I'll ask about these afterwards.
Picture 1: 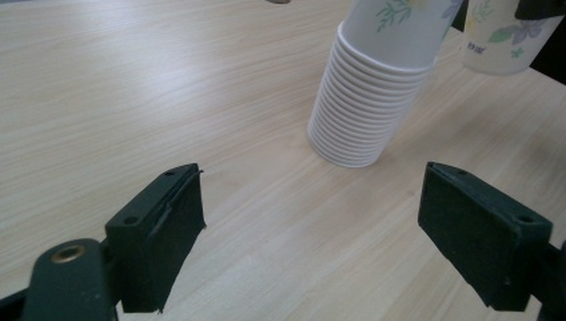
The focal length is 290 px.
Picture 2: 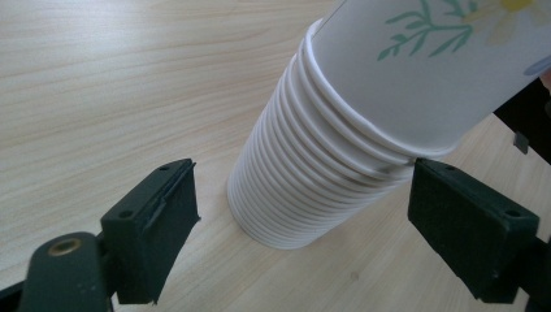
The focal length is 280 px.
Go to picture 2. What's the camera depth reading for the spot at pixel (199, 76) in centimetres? 22.6
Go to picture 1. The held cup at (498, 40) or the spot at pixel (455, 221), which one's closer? spot at pixel (455, 221)
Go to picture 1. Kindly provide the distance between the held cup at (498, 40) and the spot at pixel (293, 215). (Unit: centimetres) 20.6
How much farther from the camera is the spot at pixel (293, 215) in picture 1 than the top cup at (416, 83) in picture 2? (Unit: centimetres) 13.5
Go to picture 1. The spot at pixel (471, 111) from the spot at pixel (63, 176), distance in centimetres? 42.1
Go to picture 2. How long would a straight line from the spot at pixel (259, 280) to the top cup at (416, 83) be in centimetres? 12.9
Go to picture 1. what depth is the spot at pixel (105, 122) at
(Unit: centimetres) 24.8
